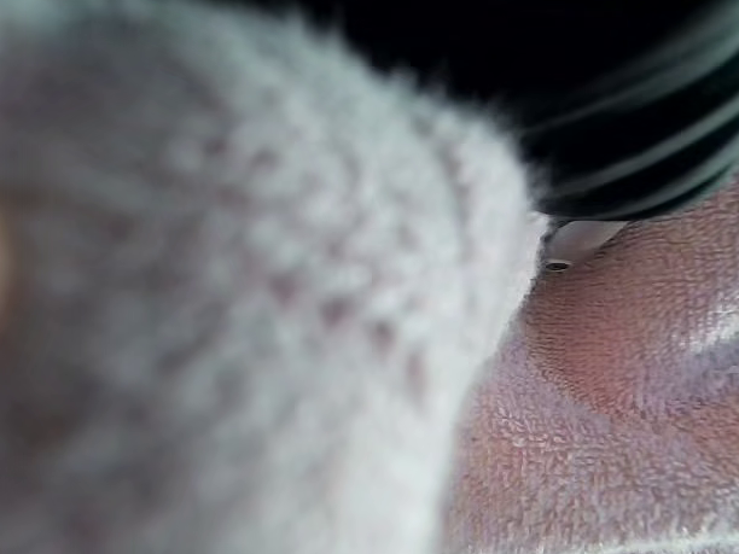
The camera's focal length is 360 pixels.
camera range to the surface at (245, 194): 3.7 centimeters
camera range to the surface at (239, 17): 3.8 centimeters
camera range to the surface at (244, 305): 3.6 centimeters
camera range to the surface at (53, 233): 3.2 centimeters
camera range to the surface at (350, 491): 3.8 centimeters
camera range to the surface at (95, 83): 3.4 centimeters
